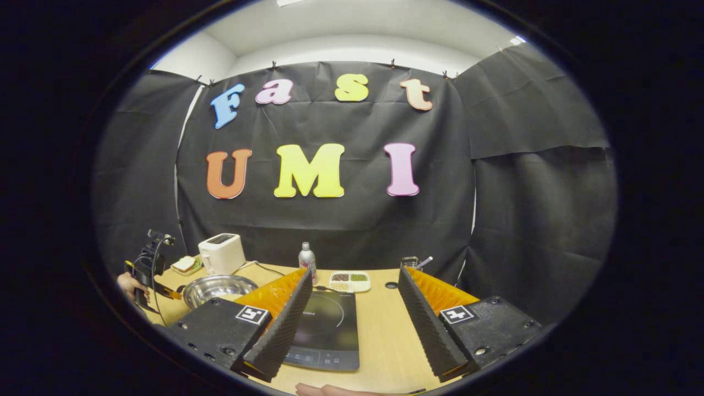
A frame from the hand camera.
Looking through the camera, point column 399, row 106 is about 864 millimeters away.
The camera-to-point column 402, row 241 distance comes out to 873 millimeters.
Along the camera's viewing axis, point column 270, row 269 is 705 millimeters out.
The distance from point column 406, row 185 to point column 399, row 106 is 535 millimeters.
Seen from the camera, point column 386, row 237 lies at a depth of 873 millimeters.
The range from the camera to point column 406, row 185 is 848 millimeters.
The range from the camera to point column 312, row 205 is 873 millimeters.
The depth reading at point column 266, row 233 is 852 millimeters.
